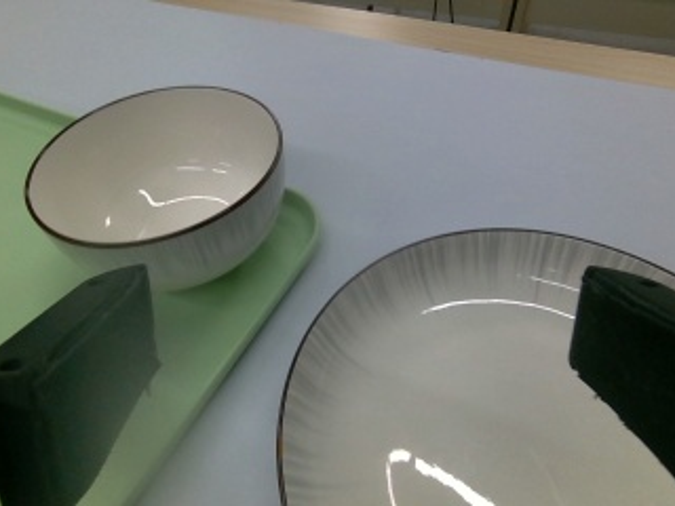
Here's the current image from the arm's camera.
Q: Point to the bowl, then give the depth in mm. Don't guess: give skip if it isn't shown.
A: (x=159, y=184), 255 millimetres
Q: I'm wondering how far the point at (x=260, y=85) is from the point at (x=342, y=380). (in mm) A rough figure will do.
A: My estimate is 268 millimetres.
